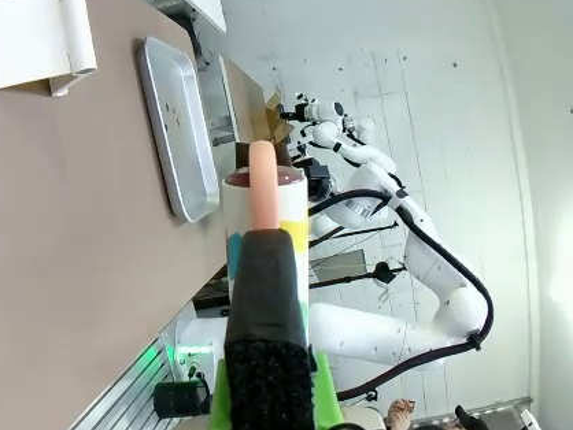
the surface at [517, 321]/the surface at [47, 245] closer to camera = The surface at [47, 245]
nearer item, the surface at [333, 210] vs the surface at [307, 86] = The surface at [333, 210]
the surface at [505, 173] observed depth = 3.8 m
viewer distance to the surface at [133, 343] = 0.6 m
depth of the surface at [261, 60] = 4.1 m
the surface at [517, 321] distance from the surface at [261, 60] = 3.2 m
